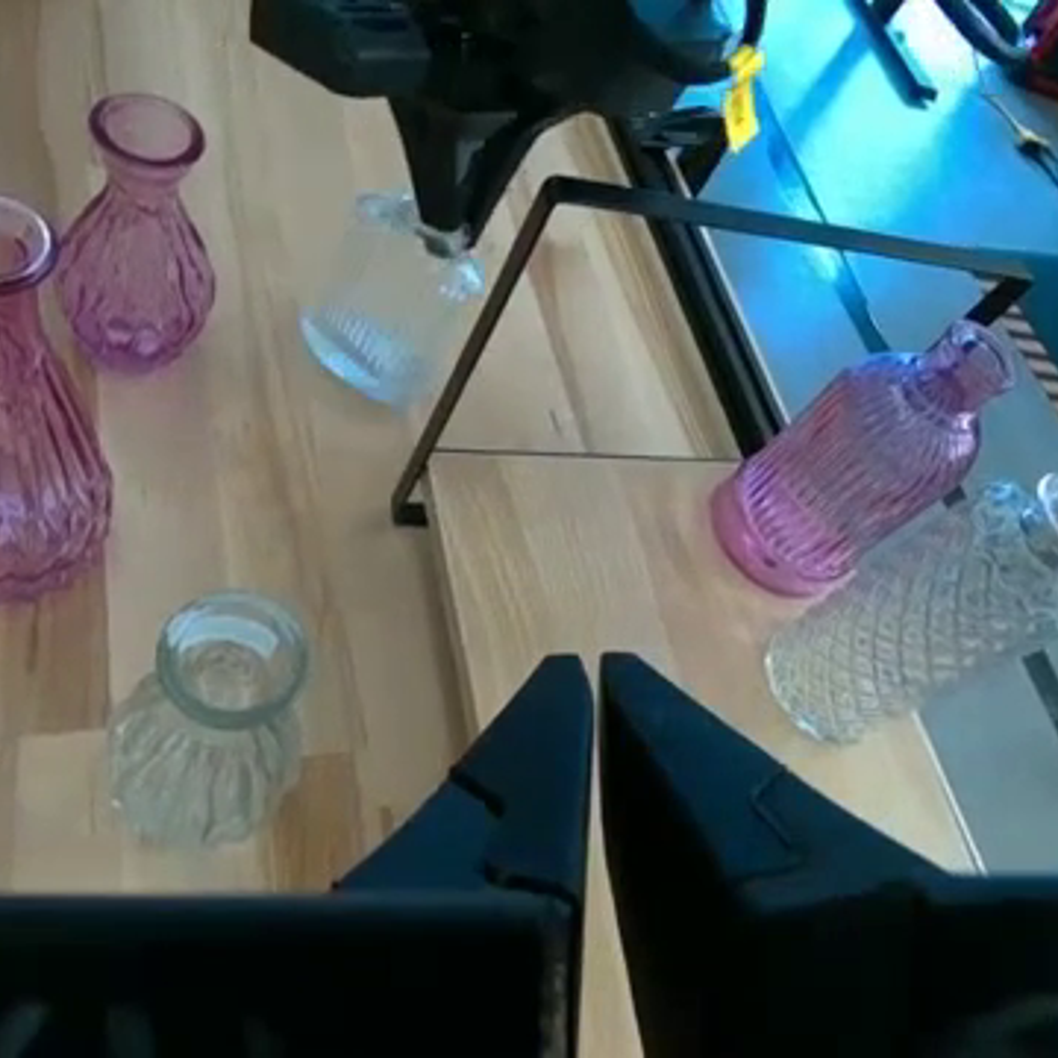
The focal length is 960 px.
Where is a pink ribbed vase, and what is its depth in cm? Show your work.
Location: (880, 445)
Edge pixels: (744, 572), (998, 335)
Span in pixels = sqrt((998 - 744)**2 + (572 - 335)**2) = 347 px
Real span ~ 13.2 cm
Depth = focal length * real span / span in pixels = 960 * 13.2 / 347 = 36.5 cm
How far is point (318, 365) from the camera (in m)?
0.441
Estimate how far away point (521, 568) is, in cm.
37.1
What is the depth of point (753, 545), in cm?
39.9
